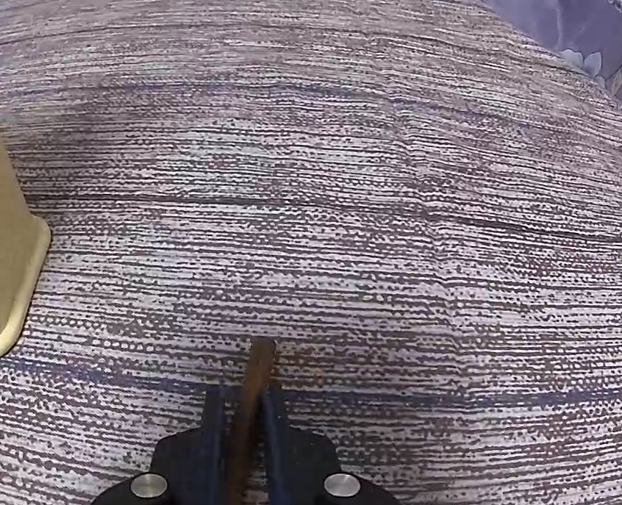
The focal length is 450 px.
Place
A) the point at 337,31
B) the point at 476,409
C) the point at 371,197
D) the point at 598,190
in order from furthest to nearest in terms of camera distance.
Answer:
the point at 337,31
the point at 598,190
the point at 371,197
the point at 476,409

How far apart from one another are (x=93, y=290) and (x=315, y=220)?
0.084 metres

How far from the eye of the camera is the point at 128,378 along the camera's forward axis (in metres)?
0.125

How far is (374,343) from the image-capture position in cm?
14.2

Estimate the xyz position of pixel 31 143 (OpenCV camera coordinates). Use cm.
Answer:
(-13.4, -5.7, 18.7)

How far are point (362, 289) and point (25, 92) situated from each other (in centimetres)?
22.0

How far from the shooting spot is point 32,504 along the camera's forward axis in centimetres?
9.6

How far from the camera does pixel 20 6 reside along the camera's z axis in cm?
30.8

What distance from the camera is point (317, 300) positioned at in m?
0.150

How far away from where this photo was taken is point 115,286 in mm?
144

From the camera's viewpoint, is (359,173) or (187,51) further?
(187,51)

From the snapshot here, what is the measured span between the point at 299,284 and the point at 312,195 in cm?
4.2

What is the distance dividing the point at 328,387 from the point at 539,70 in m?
0.281

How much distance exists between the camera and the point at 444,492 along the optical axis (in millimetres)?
114

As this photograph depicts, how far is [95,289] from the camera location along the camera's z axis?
5.61 inches

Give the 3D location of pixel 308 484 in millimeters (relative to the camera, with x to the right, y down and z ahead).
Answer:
(1, 42, 75)

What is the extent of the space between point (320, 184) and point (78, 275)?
101mm

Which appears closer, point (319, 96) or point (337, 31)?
point (319, 96)

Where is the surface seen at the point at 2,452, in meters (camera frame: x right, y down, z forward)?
(-0.091, 0.060, 0.103)

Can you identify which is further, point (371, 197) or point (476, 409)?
point (371, 197)

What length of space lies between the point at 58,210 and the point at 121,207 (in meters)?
0.028

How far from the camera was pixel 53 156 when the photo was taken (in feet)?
0.598

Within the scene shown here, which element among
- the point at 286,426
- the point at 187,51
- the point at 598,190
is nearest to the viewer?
the point at 286,426
